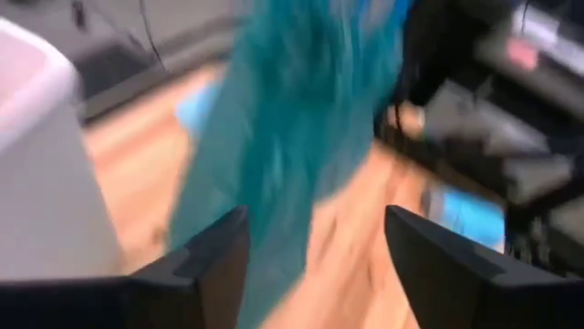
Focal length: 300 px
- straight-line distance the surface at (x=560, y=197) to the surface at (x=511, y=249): 5.2 inches
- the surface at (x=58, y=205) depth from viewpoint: 8.5 inches
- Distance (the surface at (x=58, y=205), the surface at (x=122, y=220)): 8.7 inches
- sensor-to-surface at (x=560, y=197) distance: 20.0 inches
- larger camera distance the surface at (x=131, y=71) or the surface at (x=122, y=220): the surface at (x=131, y=71)
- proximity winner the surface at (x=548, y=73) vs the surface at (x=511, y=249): the surface at (x=511, y=249)
